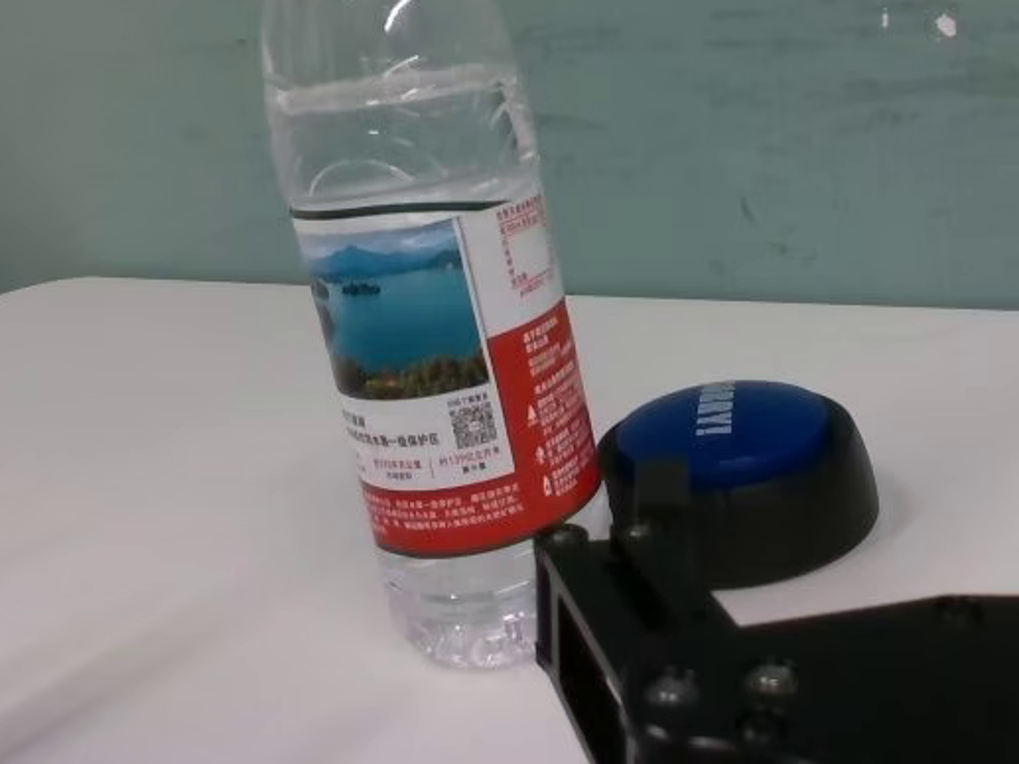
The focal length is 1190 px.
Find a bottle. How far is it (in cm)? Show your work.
Position in the image: (405, 158)
Opposite edges: (304, 260), (545, 207)
Span in the image = √((545 - 304)² + (260 - 207)²) = 247 px
Real span ≈ 5.9 cm
Distance from the camera = focal length × real span / span in the image = 1190 × 5.9 / 247 = 28.4 cm
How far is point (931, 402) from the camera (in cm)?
43.9
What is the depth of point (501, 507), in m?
0.293
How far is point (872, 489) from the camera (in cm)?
35.5
